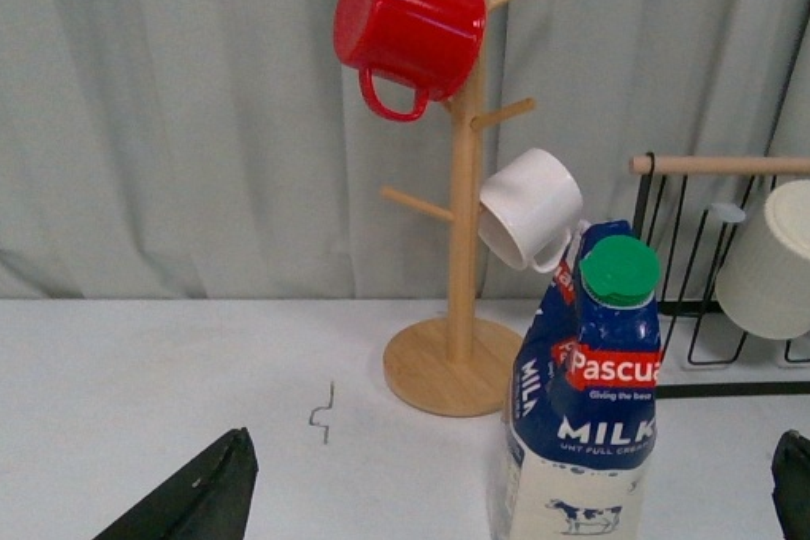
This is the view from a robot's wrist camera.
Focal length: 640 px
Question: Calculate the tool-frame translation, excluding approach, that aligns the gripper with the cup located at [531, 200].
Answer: 5.4 cm to the right / 9.6 cm down.

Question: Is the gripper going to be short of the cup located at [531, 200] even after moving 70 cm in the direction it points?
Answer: No.

